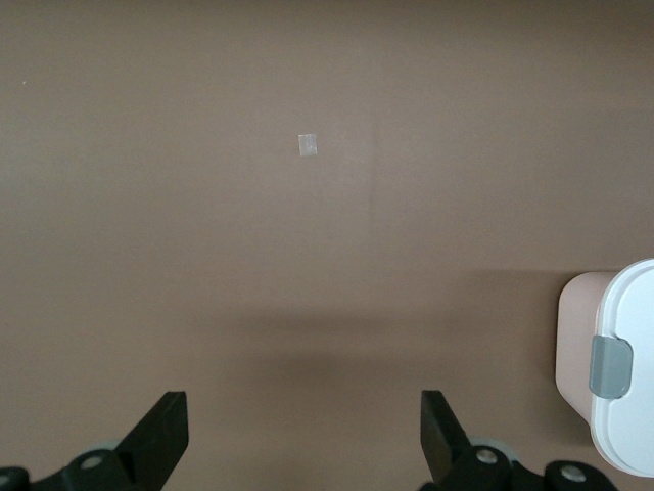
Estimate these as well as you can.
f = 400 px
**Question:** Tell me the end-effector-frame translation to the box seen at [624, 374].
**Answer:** 33.1 cm to the right, 9.6 cm down, 25.6 cm forward

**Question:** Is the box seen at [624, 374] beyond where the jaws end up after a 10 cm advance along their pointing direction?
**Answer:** Yes

